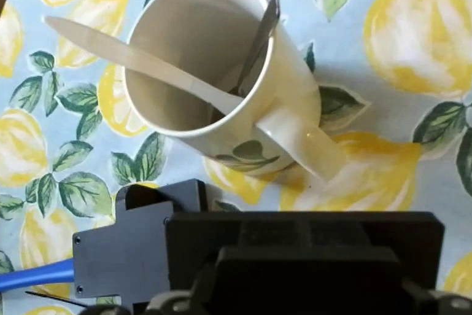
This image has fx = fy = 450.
Which of the pale handle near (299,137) or the evenly mug could be slid left, as the camera sees it, without getting any closer to the other?
[a] the pale handle [b] the evenly mug
-> [b]
If the image were rotated by 180 degrees, would the pale handle lie to the left or right of the evenly mug?
[a] right [b] left
-> [b]
